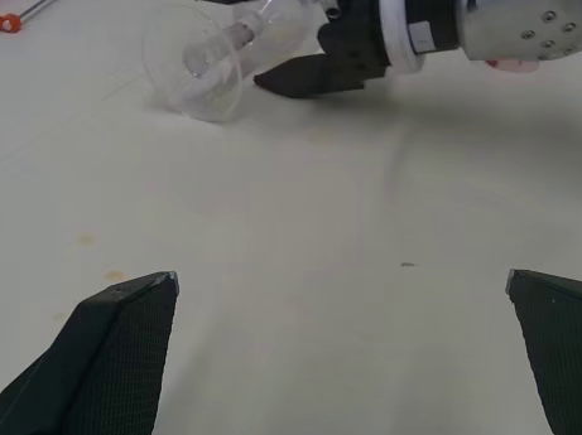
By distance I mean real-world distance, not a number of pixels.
**Question:** Tell me how far it is between point (116, 386) and point (168, 121).
**Answer:** 26.1cm

**Question:** distance from camera to point (162, 278)?
**Answer:** 9.6cm

**Question:** What's the depth of point (116, 386) in this frame?
**Answer:** 7.1cm

**Question:** Estimate the distance from the camera to point (534, 346).
**Answer:** 9.2cm

**Question:** distance camera point (284, 354)
**Answer:** 18.0cm

**Question:** Looking at this photo, would you say point (341, 339) is nearer to the camera than point (143, 347)?
**Answer:** No

**Question:** From this vantage point, how far off is point (168, 121)?
**Answer:** 31.3cm

